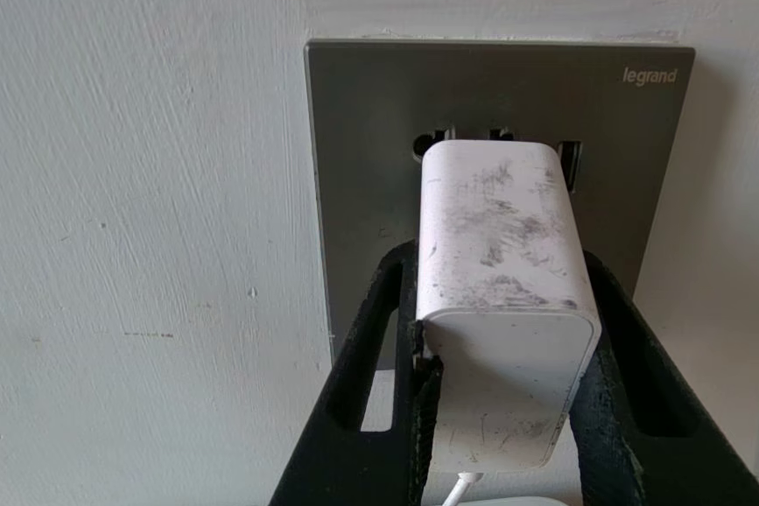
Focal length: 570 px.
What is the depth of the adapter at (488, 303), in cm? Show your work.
Physical size ≈ 3.0 cm
Edge pixels: (416, 316), (591, 287)
Size in pixels = sqrt((591 - 416)^2 + (316 - 287)^2) = 177 px
Distance from the camera = focal length * physical size / size in pixels = 570 * 3.0 / 177 = 9.7 cm
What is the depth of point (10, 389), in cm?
16.9
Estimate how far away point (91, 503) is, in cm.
19.9
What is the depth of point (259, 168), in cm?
14.3
